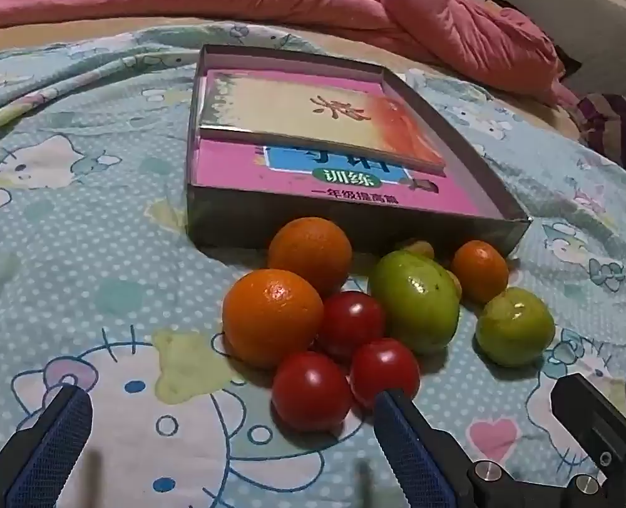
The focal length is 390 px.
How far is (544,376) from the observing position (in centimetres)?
18.1

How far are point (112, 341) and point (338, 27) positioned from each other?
80.5 centimetres

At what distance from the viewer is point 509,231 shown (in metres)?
0.237

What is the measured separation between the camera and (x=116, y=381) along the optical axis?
125 millimetres

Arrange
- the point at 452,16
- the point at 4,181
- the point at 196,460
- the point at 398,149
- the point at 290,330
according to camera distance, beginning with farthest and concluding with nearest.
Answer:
the point at 452,16
the point at 398,149
the point at 4,181
the point at 290,330
the point at 196,460

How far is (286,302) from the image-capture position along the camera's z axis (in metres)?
0.147

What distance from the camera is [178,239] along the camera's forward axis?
7.39 inches

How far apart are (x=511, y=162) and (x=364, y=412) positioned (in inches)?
13.26

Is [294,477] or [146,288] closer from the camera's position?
[294,477]

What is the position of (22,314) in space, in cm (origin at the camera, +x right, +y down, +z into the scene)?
(-12.2, 2.4, 12.8)

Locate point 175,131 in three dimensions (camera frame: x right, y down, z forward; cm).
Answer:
(-9.6, -9.1, 25.8)

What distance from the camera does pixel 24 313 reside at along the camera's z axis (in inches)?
5.10

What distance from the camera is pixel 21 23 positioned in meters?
0.529

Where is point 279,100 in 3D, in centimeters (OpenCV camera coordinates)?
(-2.6, -14.0, 33.2)

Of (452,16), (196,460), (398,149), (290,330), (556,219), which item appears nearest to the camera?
(196,460)

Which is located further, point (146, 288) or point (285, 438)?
point (146, 288)

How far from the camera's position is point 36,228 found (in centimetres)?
16.0

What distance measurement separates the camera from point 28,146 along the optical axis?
22.4 centimetres

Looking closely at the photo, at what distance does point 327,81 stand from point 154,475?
431 millimetres

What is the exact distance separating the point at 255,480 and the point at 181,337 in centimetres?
6.6

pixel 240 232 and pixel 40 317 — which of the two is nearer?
pixel 40 317

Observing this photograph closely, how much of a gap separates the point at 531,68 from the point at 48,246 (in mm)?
904

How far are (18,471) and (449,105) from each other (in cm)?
57.4
